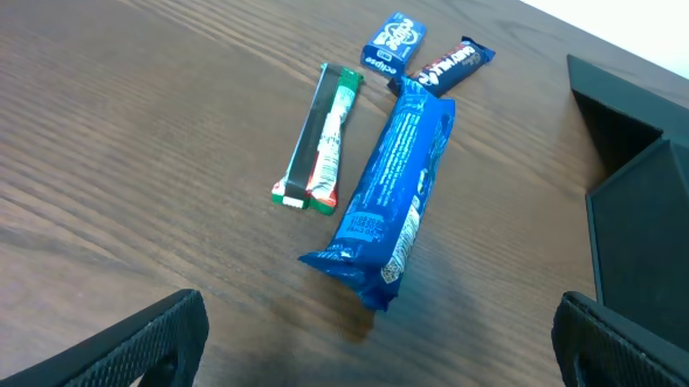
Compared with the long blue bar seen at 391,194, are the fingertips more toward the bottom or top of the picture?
bottom
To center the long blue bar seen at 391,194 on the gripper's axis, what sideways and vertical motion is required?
right 0.8cm, then down 2.8cm
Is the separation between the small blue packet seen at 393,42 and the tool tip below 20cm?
no
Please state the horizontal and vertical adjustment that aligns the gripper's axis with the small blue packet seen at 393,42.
right 1.4cm, then up 3.1cm
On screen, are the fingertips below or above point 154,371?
above
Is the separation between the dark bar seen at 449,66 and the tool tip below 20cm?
no
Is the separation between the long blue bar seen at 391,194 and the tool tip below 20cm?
yes
